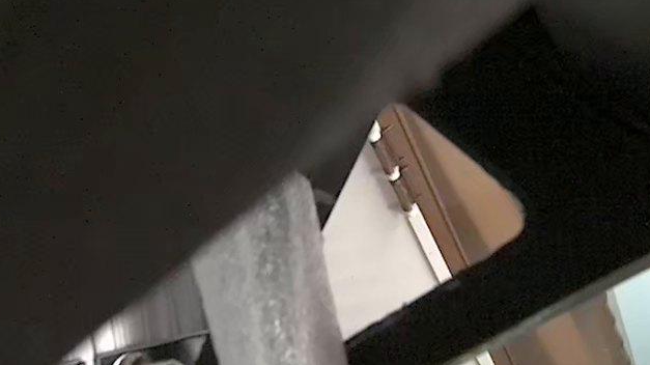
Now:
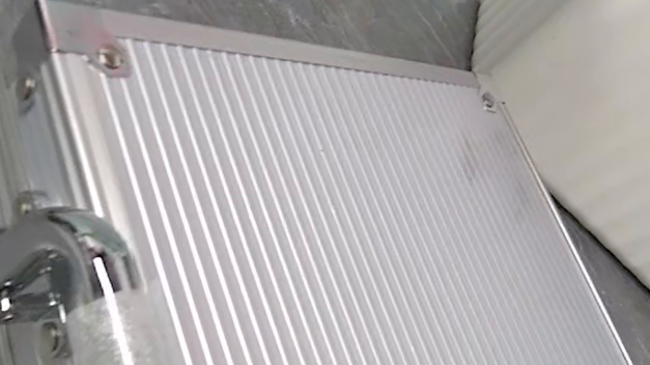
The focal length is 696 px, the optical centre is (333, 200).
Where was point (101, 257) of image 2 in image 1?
moved
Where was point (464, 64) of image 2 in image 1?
hidden
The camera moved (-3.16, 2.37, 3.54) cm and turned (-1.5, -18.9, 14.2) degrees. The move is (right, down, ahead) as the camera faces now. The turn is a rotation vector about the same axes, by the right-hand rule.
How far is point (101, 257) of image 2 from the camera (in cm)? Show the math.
Match in image 1: it moved, so can't triangulate
Depth by eye ~ 13.3 cm
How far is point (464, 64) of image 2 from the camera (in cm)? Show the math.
Match in image 1: hidden, so can't triangulate
Depth by eye ~ 45.2 cm
